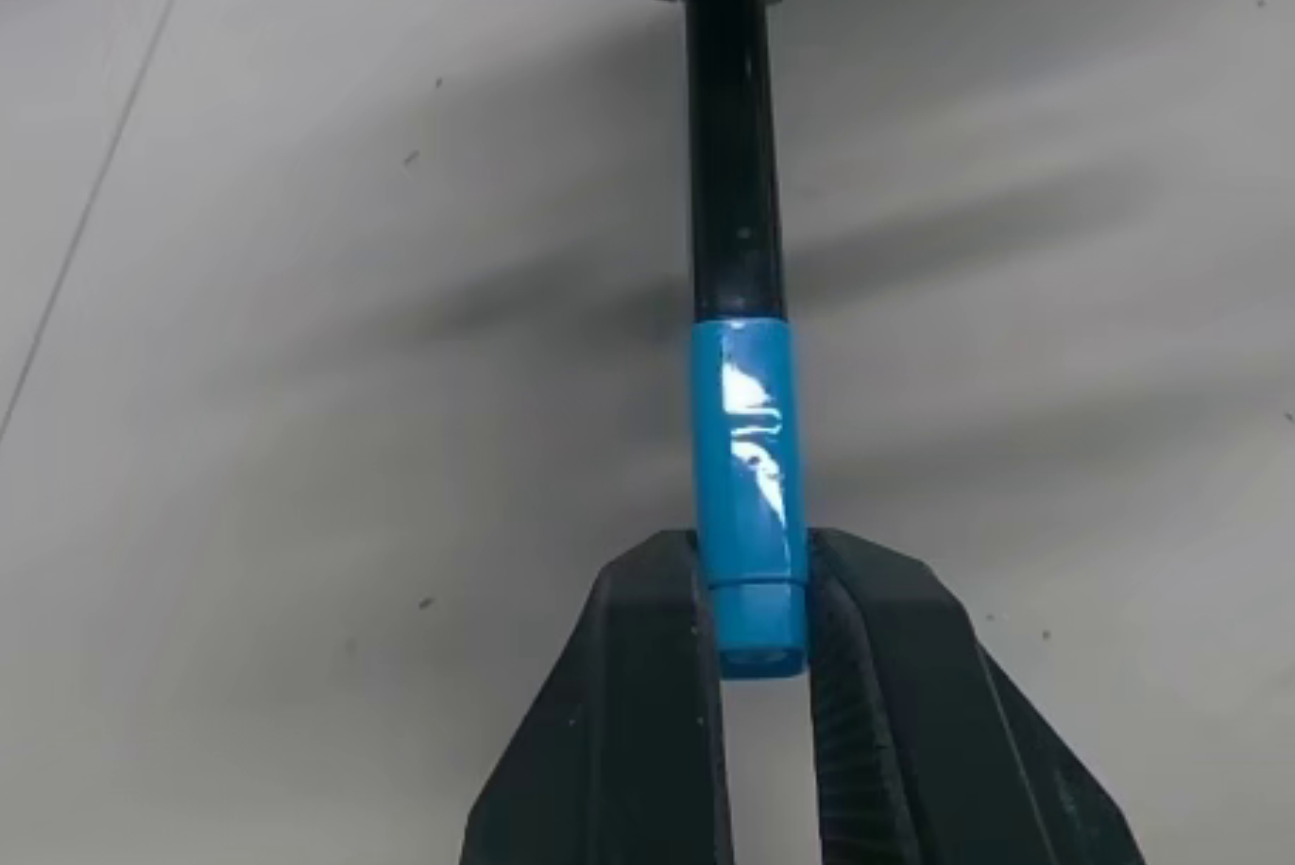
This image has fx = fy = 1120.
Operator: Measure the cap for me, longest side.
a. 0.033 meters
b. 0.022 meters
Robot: a. 0.033 meters
